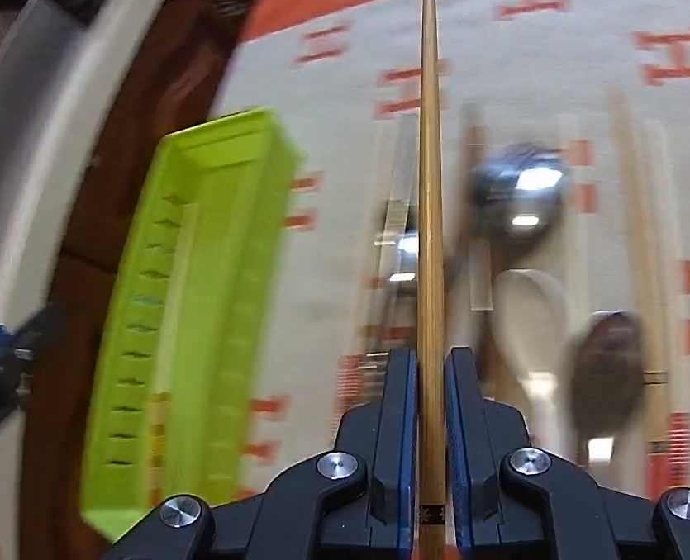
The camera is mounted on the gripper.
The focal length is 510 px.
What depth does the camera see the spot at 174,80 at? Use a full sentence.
The distance from the camera to the spot at 174,80 is 55.6 cm.
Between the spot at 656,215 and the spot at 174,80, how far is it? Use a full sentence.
distance from the spot at 174,80 to the spot at 656,215 is roughly 54.1 cm
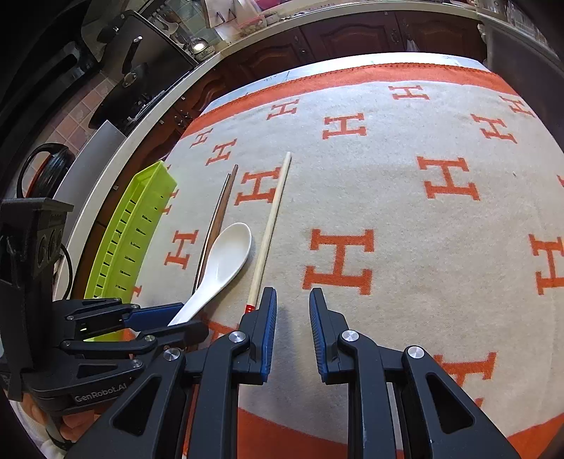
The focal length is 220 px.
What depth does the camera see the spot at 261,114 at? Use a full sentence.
The distance from the camera to the spot at 261,114 is 28.8 cm.
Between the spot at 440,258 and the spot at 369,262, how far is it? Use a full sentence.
distance from the spot at 369,262 to the spot at 440,258 is roughly 4.8 cm
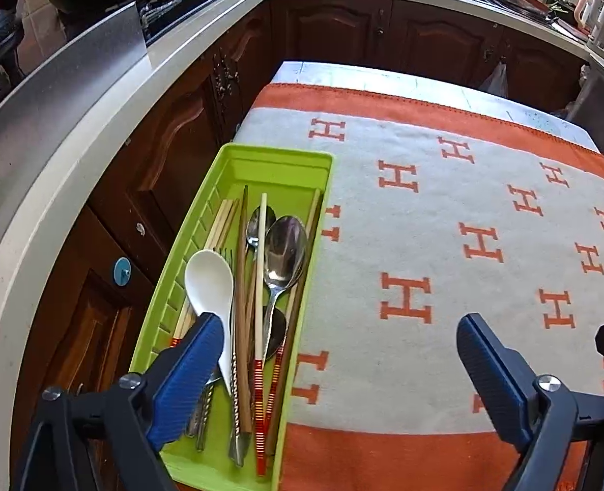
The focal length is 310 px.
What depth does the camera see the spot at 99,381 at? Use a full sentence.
The distance from the camera to the spot at 99,381 is 31.2 cm.
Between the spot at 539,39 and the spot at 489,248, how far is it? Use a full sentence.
distance from the spot at 489,248 to the spot at 539,39 is roughly 92.4 cm
